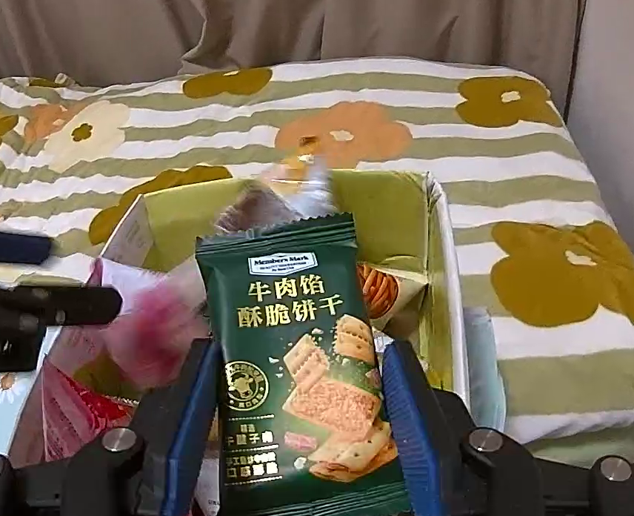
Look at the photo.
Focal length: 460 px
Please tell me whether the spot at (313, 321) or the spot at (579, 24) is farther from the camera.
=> spot at (579, 24)
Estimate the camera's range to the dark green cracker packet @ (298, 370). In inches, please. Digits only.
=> 4.7
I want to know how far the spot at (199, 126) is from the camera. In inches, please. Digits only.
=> 42.1
